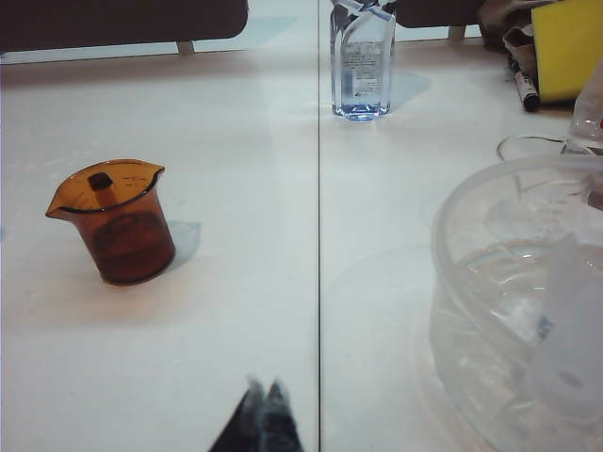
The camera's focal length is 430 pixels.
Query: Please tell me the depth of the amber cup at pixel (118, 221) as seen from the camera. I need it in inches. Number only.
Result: 9.9
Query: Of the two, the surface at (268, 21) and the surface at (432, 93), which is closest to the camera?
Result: surface at (432, 93)
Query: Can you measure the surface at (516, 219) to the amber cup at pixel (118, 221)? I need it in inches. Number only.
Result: 10.3
